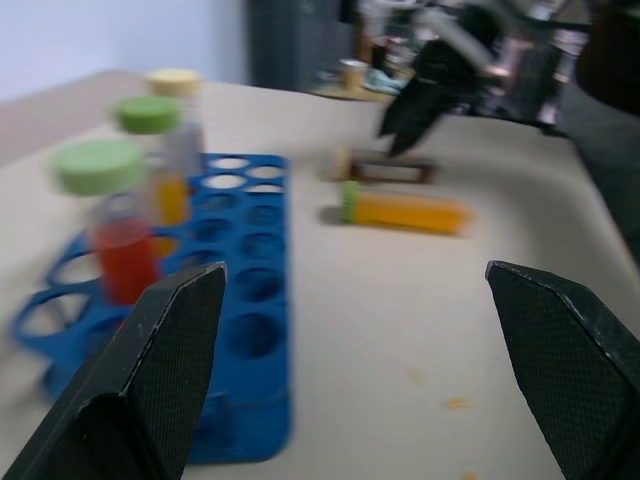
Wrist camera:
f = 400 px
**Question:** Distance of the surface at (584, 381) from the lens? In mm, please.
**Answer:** It's about 66 mm away.

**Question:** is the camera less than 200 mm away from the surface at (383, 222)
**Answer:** nope

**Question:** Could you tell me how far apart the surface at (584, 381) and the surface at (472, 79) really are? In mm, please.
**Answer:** 332 mm

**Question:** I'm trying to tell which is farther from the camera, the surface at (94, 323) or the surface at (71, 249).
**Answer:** The surface at (71, 249) is more distant.

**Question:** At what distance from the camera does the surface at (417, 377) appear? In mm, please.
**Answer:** I'd estimate 211 mm.

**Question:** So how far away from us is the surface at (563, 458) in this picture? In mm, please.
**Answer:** 70 mm, roughly.

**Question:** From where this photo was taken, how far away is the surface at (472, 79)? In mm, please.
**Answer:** Looks like 339 mm.

